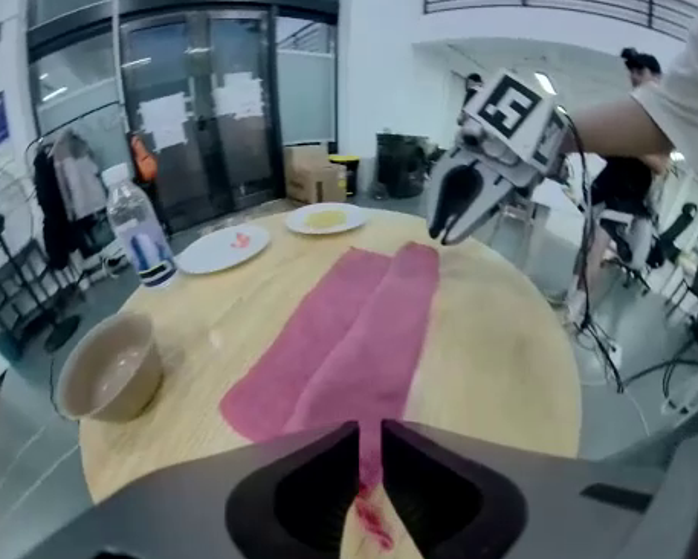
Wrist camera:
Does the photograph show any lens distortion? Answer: Yes, the image shows noticeable wide-angle distortion, with straight lines appearing curved.
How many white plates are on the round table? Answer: There are two white plates on the table.
What's the range from the camera to the towel near (349, 342) in metres? Just the number. Answer: 0.21
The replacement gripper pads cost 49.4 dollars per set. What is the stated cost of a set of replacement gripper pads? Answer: 49.4 dollars
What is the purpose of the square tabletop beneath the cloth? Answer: The tabletop is round, not square.
